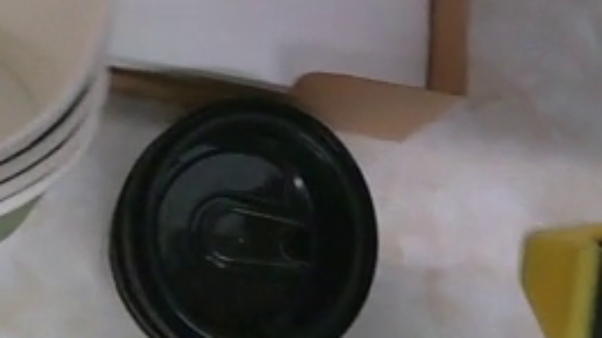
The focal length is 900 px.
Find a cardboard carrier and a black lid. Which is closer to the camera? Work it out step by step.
Cardboard carrier: pixel (360, 105), depth ≈ 34.0 cm
Black lid: pixel (244, 227), depth ≈ 30.6 cm
Depths: 30.6 < 34.0
Closer to the camera: black lid
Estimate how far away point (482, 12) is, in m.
0.409
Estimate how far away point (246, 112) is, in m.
0.302
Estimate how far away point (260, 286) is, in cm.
30.4
